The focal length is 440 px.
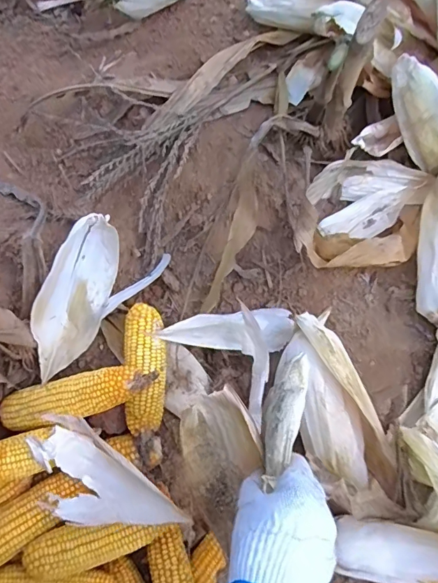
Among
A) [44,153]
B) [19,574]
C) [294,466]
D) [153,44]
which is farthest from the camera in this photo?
[153,44]

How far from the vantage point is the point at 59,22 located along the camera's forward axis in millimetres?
764

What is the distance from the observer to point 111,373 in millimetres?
511

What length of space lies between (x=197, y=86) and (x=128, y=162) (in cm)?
15.7

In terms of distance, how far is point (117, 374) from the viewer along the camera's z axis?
508mm

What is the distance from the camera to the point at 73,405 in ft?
1.679

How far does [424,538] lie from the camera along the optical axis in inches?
19.03

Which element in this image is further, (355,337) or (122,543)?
(355,337)

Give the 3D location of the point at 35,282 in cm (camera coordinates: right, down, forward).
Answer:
(-23.1, -1.1, 54.0)

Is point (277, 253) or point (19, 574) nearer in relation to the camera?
point (19, 574)

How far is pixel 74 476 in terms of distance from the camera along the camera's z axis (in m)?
0.491

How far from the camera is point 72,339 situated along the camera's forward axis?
1.854 ft

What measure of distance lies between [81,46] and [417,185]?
58.3cm

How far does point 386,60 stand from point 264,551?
650 millimetres

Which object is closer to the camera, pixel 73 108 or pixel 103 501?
pixel 103 501

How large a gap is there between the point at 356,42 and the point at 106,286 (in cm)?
42.7

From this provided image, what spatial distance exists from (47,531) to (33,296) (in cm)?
27.1

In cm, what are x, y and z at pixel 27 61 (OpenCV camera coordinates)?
(-32.0, -38.4, 71.0)

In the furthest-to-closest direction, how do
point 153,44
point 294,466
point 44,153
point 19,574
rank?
point 153,44
point 44,153
point 19,574
point 294,466

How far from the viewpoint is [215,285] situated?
619 mm

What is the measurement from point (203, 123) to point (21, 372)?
0.429m

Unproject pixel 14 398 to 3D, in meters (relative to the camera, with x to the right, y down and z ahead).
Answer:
(-0.257, 0.134, 0.544)

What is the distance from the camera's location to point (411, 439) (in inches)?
19.82
